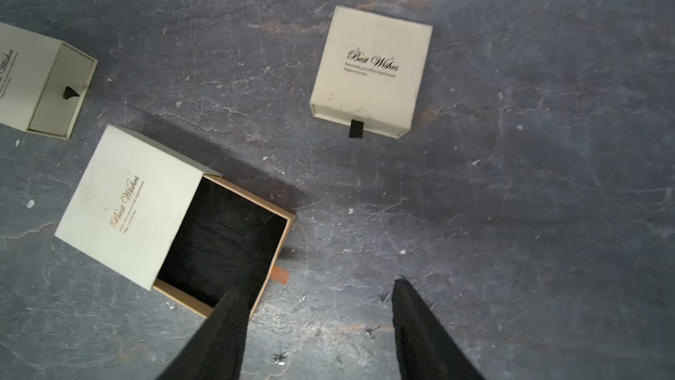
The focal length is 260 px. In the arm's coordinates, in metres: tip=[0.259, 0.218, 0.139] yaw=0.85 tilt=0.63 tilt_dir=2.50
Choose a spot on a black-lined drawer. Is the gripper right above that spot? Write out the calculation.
Black-lined drawer: at (227, 241)
Spot straight below the gripper: (326, 250)
Offset right in the image ≈ -0.080 m
Offset up in the image ≈ 0.008 m
Image right, in the arm's axes = (cos(yaw), sin(yaw)) = (cos(0.85), sin(0.85)) = (0.660, 0.751)
Image up, in the arm's axes = (-sin(yaw), cos(yaw)) = (-0.751, 0.660)
Move = offset right * image right + offset up * image up = -0.080 * (0.660, 0.751) + 0.008 * (-0.751, 0.660) = (-0.059, -0.055) m
Target = tip + move = (0.259, 0.218) + (-0.059, -0.055) = (0.200, 0.163) m
Length of the move = sqrt((-0.059)^2 + (-0.055)^2) = 0.081 m
Lined up (within 0.02 m)? 0.081 >= 0.02, so no
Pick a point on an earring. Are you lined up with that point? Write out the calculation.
Earring: at (279, 361)
Spot straight below the gripper: (326, 250)
Offset right in the image ≈ -0.039 m
Offset up in the image ≈ -0.083 m
Image right, in the arm's axes = (cos(yaw), sin(yaw)) = (cos(0.85), sin(0.85)) = (0.660, 0.751)
Image up, in the arm's axes = (-sin(yaw), cos(yaw)) = (-0.751, 0.660)
Move = offset right * image right + offset up * image up = -0.039 * (0.660, 0.751) + (-0.083) * (-0.751, 0.660) = (0.037, -0.084) m
Target = tip + move = (0.259, 0.218) + (0.037, -0.084) = (0.296, 0.134) m
Length of the move = sqrt(0.037^2 + (-0.084)^2) = 0.092 m
Lined up (within 0.02 m)? 0.092 >= 0.02, so no
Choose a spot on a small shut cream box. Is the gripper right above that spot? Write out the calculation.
Small shut cream box: at (371, 72)
Spot straight below the gripper: (326, 250)
Offset right in the image ≈ 0.038 m
Offset up in the image ≈ 0.131 m
Image right, in the arm's axes = (cos(yaw), sin(yaw)) = (cos(0.85), sin(0.85)) = (0.660, 0.751)
Image up, in the arm's axes = (-sin(yaw), cos(yaw)) = (-0.751, 0.660)
Move = offset right * image right + offset up * image up = 0.038 * (0.660, 0.751) + 0.131 * (-0.751, 0.660) = (-0.073, 0.115) m
Target = tip + move = (0.259, 0.218) + (-0.073, 0.115) = (0.186, 0.333) m
Length of the move = sqrt((-0.073)^2 + 0.115^2) = 0.136 m
Lined up (within 0.02 m)? 0.136 >= 0.02, so no
